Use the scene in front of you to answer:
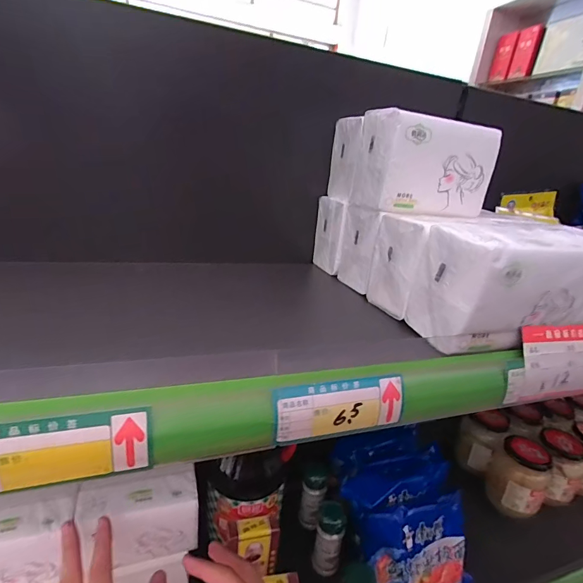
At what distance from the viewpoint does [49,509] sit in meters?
0.360

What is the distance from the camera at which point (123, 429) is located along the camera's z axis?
182 mm

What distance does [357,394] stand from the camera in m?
0.228

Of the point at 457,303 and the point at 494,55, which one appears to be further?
the point at 494,55

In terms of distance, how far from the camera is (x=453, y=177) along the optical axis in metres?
0.344

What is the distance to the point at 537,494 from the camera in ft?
1.855

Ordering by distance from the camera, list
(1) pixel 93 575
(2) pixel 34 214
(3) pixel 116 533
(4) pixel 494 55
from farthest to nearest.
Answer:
1. (4) pixel 494 55
2. (2) pixel 34 214
3. (3) pixel 116 533
4. (1) pixel 93 575

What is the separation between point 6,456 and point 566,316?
1.229ft

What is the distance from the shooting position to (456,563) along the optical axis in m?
0.462

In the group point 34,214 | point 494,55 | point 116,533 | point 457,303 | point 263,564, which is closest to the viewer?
point 457,303

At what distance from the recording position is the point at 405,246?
0.308m

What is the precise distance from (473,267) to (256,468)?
13.61 inches

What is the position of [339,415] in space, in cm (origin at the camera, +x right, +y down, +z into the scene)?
(3.0, 7.7, 22.5)

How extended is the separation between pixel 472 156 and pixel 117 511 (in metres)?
0.499

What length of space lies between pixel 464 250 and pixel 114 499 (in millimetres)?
410

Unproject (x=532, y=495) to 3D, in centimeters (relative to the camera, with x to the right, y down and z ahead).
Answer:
(37.5, 31.8, 56.3)

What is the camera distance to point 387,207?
1.114 ft

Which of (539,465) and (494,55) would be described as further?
(494,55)

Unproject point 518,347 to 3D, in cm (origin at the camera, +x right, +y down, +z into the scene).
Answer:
(17.6, 4.3, 27.9)

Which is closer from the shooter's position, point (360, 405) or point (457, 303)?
point (360, 405)

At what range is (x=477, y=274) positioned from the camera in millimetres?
242

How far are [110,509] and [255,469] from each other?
0.517 ft

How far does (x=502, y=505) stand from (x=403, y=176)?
57.6cm
